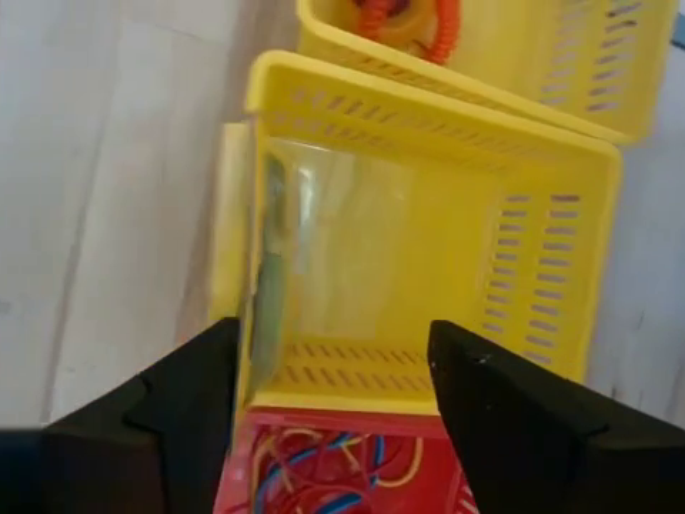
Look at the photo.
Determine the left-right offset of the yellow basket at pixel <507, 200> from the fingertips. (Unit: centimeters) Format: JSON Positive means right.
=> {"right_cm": 9.5}
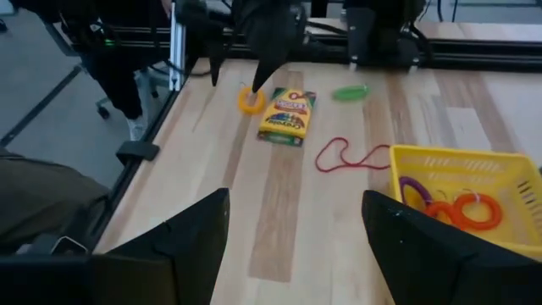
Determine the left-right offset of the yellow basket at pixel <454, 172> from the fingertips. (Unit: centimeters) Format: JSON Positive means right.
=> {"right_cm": 21.3}
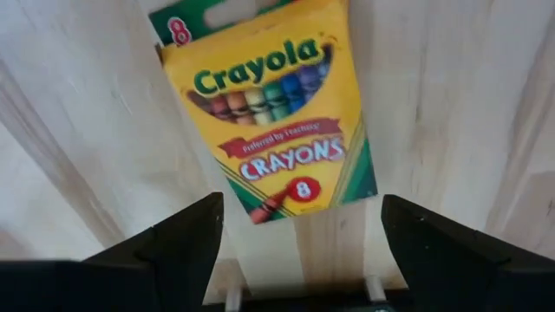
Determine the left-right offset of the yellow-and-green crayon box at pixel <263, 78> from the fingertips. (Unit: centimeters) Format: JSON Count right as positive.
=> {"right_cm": -1.6}
